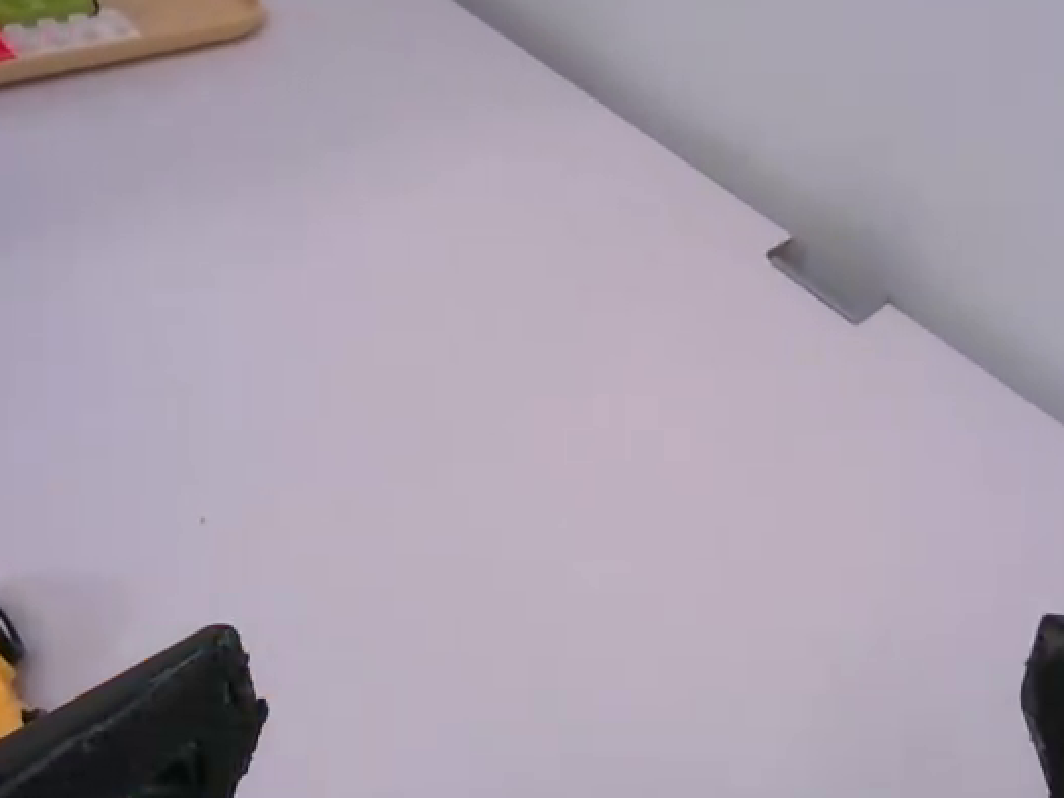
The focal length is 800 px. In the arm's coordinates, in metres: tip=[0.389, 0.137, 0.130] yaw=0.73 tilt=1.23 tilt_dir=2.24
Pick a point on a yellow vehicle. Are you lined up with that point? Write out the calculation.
Yellow vehicle: pixel (3, 644)
Spot straight below the gripper: below the picture
Offset right in the picture ≈ -0.162 m
Offset up in the picture ≈ 0.063 m
Picture right, in the arm's axes = (cos(yaw), sin(yaw)) = (cos(0.73), sin(0.73)) = (0.745, 0.667)
Picture up, in the arm's axes = (-sin(yaw), cos(yaw)) = (-0.667, 0.745)
Move = offset right × picture right + offset up × picture up = -0.162 × (0.745, 0.667) + 0.063 × (-0.667, 0.745) = (-0.163, -0.061) m
Goal = tip + move = (0.389, 0.137) + (-0.163, -0.061) = (0.226, 0.076) m
Distance to move = √((-0.163)² + (-0.061)²) = 0.174 m
Lined up (within 0.02 m)? 0.174 ≥ 0.02, so no
